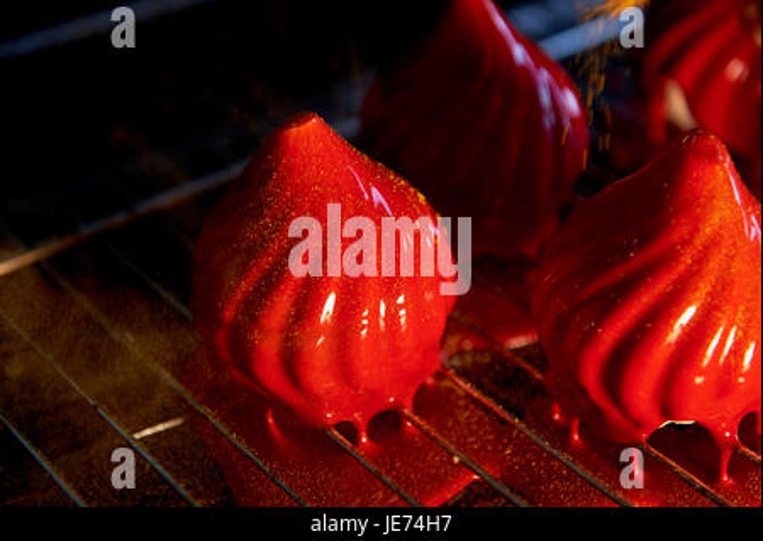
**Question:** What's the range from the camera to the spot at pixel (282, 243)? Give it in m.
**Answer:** About 0.385 metres.

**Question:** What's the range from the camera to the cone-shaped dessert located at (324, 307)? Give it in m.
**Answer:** About 0.387 metres.

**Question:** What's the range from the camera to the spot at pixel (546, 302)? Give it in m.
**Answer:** About 0.404 metres.

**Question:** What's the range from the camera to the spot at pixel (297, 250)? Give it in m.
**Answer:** About 0.384 metres.

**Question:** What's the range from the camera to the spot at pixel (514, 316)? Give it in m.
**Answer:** About 0.452 metres.

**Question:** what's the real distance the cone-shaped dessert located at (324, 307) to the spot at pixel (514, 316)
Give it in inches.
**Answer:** About 3.2 inches.

